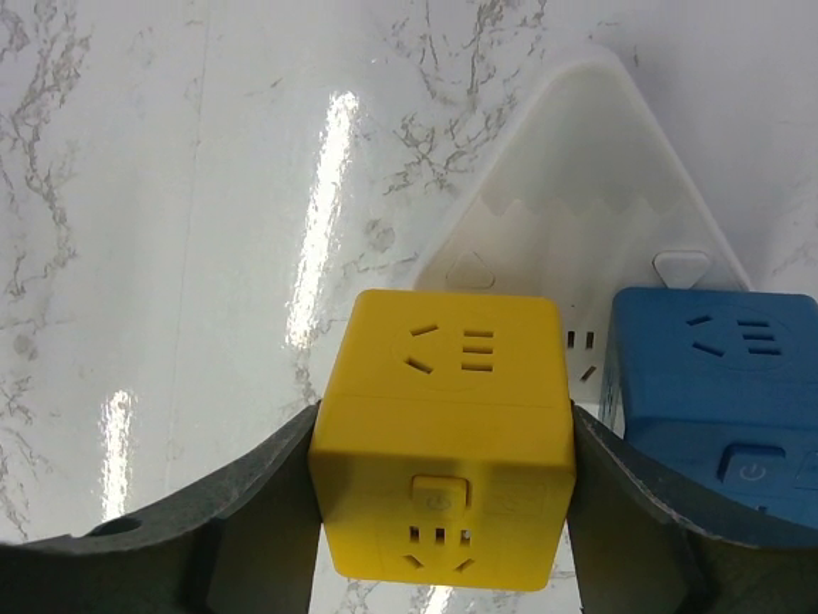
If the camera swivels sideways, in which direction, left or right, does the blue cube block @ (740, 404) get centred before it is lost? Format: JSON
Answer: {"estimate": "right"}
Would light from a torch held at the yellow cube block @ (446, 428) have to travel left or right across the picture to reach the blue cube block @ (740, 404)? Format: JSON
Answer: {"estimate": "right"}
